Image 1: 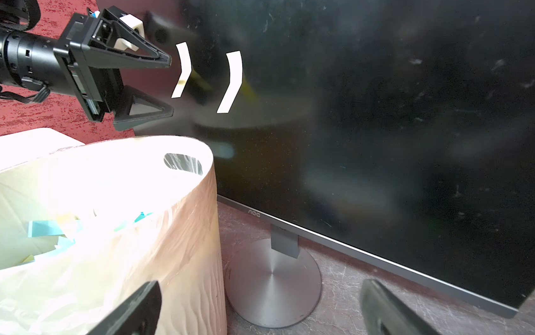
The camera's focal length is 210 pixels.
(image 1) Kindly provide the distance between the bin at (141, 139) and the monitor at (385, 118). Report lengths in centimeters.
Roughly 34.1 cm in a straight line.
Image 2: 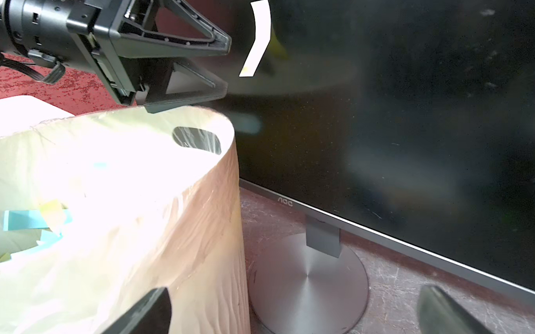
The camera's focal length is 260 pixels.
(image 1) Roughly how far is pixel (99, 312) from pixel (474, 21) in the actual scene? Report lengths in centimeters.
Estimated: 32.3 cm.
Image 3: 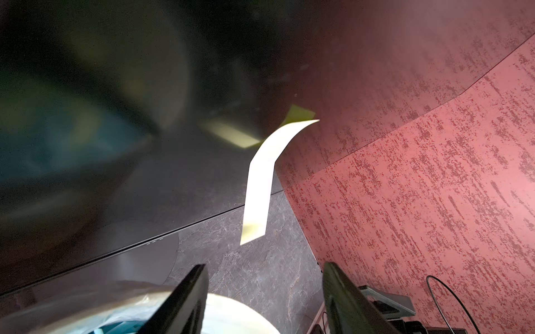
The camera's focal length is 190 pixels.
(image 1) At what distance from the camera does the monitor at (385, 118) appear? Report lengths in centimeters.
The camera is 21.0 cm from the monitor at (385, 118).
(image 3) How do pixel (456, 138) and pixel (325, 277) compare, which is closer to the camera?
The nearer one is pixel (325, 277).
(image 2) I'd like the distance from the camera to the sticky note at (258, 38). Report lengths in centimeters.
I'd say 27.2 cm.
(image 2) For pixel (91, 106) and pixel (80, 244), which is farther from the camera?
My answer is pixel (91, 106).
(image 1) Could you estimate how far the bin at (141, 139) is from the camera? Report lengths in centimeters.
Close to 33.7 cm.
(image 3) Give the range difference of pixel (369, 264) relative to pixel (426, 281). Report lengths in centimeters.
About 9.5 cm further away.
